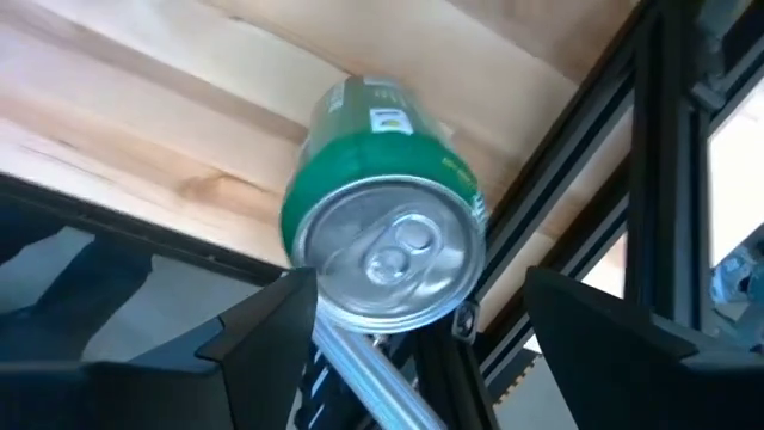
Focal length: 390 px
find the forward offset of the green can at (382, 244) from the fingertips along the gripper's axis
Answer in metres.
0.006 metres
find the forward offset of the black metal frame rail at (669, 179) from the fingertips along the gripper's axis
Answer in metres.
0.043 metres
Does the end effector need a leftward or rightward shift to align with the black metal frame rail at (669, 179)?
right
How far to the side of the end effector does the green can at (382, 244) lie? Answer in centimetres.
1.3 centimetres to the left
